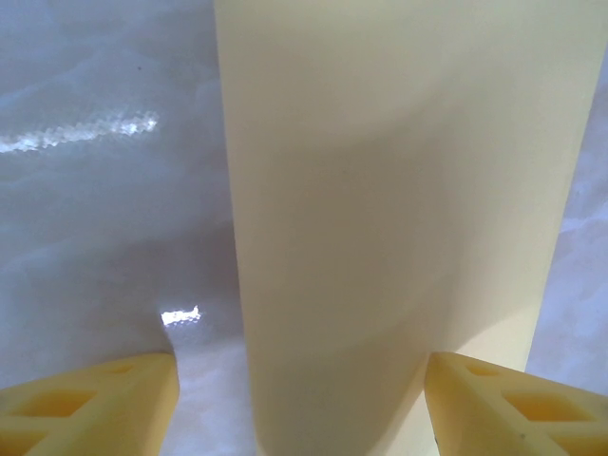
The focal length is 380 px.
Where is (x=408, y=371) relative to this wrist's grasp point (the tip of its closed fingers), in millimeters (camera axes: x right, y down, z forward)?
(29, 4, 8)

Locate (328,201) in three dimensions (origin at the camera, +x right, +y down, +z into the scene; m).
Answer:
(0.006, -0.006, 0.080)

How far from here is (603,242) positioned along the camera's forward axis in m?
0.103

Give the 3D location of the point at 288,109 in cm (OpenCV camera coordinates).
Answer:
(-0.2, -2.3, 7.2)

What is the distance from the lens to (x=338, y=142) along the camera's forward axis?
7.6 centimetres

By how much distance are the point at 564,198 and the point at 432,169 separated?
41 mm

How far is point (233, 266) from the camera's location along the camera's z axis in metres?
0.083

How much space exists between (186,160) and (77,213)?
0.94 inches

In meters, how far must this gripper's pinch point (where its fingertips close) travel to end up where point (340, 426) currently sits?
0.026

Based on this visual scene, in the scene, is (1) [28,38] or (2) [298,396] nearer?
(1) [28,38]

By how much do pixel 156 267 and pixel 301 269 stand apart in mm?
32

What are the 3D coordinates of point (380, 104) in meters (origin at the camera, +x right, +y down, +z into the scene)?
(0.016, -0.025, 0.074)

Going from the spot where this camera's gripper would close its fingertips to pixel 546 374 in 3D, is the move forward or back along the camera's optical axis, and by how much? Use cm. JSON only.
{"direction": "forward", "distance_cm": 2.5}

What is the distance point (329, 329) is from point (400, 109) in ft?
0.173

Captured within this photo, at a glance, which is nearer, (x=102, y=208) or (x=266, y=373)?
(x=102, y=208)

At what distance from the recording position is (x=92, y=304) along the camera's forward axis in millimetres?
80

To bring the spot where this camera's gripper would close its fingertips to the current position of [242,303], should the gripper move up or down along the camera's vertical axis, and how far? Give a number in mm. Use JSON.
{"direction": "up", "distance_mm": 17}

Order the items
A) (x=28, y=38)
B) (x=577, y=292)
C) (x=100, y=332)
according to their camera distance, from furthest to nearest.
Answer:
(x=577, y=292) → (x=100, y=332) → (x=28, y=38)

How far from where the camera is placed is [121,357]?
8.7 cm

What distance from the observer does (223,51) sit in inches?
2.65

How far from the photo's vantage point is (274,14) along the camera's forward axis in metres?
0.066

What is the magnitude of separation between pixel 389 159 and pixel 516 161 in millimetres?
33

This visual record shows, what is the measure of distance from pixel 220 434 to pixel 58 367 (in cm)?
4.5

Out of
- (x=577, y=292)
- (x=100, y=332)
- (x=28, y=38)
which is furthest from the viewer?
(x=577, y=292)

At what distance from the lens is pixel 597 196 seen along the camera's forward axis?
97 mm

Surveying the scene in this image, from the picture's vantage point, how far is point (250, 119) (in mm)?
72
